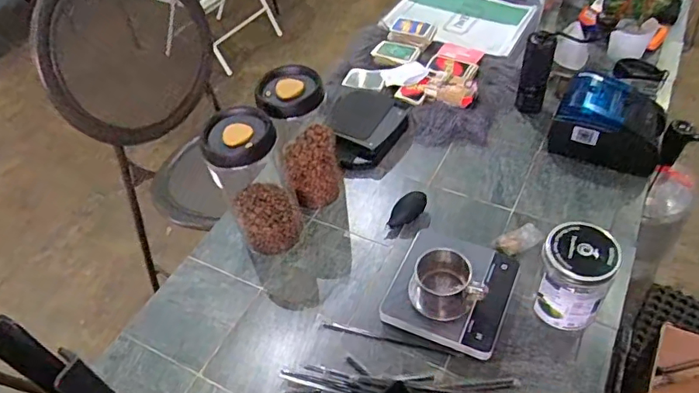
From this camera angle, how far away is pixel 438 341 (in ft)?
2.300

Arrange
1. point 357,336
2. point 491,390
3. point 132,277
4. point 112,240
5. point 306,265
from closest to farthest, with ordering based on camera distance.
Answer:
point 491,390 < point 357,336 < point 306,265 < point 132,277 < point 112,240

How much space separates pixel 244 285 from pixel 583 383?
0.499 metres

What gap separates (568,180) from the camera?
2.939 ft

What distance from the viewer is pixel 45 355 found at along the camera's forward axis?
0.599 m

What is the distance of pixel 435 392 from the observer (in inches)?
25.47

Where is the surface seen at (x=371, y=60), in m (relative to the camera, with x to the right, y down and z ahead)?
(0.050, -0.295, 1.126)

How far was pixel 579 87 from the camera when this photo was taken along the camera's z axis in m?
0.882

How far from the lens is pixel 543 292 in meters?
0.671

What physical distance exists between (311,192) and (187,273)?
0.777 ft

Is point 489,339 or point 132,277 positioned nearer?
point 489,339

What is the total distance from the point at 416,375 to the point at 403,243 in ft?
0.748

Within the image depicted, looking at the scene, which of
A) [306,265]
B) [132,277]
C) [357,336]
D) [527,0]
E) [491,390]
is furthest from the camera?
[132,277]

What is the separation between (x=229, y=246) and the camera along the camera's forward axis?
0.864m

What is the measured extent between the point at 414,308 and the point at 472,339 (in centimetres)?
8.7

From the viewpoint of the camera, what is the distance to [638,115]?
883mm

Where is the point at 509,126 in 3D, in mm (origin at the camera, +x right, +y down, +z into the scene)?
(309, -135, 985)

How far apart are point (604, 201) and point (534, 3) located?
641mm

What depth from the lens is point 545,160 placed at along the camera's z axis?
0.917m

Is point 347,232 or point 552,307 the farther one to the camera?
point 347,232

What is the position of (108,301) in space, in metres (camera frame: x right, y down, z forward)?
(-0.910, 0.399, 2.001)

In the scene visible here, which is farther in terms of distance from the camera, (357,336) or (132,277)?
(132,277)

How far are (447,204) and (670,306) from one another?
4.550ft
